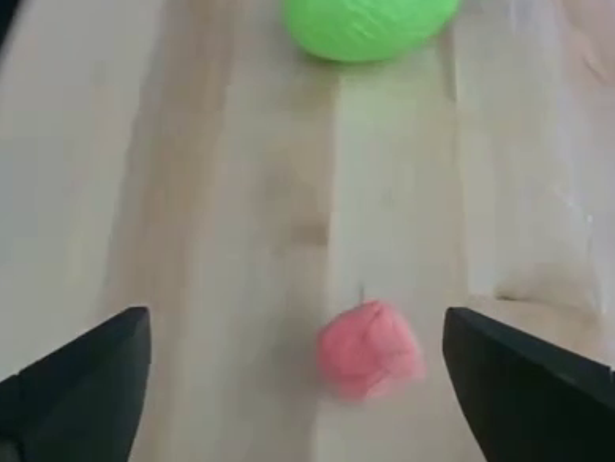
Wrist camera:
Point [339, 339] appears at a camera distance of 14.7 centimetres.
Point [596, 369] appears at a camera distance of 8.3 centimetres.
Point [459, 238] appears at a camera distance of 18.2 centimetres.
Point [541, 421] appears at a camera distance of 8.2 centimetres.
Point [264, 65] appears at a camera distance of 21.1 centimetres.
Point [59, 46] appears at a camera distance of 21.1 centimetres.
